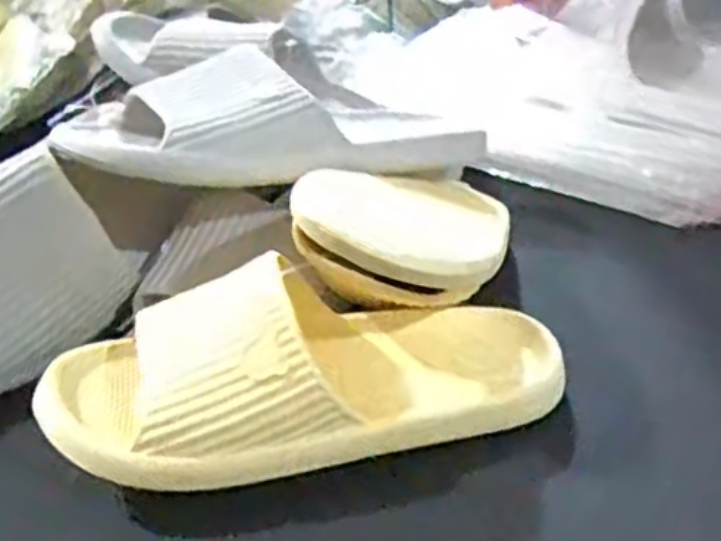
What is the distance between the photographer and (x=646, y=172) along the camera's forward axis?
0.68m

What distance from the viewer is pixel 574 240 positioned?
64.0cm

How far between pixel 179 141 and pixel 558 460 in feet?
0.90

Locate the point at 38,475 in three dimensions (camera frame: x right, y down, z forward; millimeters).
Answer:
(-169, 108, 486)

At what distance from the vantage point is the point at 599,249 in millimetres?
631

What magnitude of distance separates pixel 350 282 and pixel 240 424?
9.5 cm

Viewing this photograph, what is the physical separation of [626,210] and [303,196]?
12.31 inches

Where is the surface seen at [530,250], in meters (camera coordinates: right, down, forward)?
(0.119, -0.014, 0.630)

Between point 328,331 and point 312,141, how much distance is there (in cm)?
13.4

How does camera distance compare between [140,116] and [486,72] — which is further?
[486,72]

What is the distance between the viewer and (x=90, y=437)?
0.44 metres

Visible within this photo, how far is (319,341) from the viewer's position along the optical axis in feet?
1.58

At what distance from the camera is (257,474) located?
0.44 m

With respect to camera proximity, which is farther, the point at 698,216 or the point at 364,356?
the point at 698,216

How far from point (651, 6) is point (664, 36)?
29 millimetres

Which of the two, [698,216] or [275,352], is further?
[698,216]

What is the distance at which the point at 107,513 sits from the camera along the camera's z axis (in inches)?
17.92

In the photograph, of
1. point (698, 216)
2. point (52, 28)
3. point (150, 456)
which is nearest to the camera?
point (150, 456)

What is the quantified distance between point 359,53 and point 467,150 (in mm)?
307

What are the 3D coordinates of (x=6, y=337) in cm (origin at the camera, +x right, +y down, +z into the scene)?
(-20.2, 3.8, 53.0)

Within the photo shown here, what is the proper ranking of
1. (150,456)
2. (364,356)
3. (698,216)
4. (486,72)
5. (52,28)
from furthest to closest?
(486,72) > (52,28) > (698,216) > (364,356) > (150,456)

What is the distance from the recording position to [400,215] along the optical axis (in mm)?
485

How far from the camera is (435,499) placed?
1.419 feet
